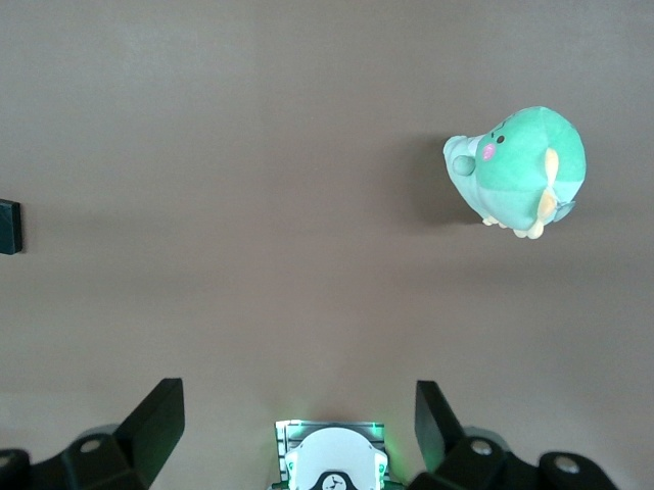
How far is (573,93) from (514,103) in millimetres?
76

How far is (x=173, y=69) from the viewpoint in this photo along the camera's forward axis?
529 mm

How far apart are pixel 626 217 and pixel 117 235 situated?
30.07 inches

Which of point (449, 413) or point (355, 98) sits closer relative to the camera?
point (449, 413)

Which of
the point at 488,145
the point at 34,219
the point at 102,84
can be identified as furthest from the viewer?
the point at 34,219

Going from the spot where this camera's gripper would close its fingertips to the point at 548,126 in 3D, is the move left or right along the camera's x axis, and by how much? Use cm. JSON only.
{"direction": "right", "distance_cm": 21.9}

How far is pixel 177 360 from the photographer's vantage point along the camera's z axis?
0.684 metres

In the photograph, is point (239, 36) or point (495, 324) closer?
point (239, 36)

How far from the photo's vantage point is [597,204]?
1.849 ft

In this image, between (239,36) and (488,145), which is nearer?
(488,145)

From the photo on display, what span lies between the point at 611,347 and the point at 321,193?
0.534 meters

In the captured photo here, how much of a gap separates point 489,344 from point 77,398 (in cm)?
74.2

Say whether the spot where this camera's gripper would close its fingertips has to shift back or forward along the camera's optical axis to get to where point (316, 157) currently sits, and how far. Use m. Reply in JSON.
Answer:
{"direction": "forward", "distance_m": 0.396}

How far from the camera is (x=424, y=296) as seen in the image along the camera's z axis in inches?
24.54

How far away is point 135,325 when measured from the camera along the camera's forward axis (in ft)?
2.177

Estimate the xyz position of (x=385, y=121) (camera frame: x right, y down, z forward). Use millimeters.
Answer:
(77, -170, 539)

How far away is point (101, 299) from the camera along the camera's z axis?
25.62 inches

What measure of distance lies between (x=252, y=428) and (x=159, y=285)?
12.46 inches

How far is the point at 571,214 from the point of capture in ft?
1.871

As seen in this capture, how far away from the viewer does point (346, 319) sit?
0.643 metres

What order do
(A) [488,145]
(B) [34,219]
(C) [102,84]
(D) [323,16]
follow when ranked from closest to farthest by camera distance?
(A) [488,145] → (D) [323,16] → (C) [102,84] → (B) [34,219]

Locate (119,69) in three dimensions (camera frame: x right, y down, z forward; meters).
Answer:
(-0.286, -0.240, 0.532)

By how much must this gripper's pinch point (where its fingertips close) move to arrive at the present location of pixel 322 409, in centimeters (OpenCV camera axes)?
(-0.2, 23.3, 54.1)

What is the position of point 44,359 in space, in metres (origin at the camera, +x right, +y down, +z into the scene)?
(-0.507, 0.202, 0.696)

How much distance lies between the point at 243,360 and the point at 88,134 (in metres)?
0.425

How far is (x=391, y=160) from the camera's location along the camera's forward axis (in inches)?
21.90

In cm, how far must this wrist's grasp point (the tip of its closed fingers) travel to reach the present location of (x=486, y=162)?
33.3
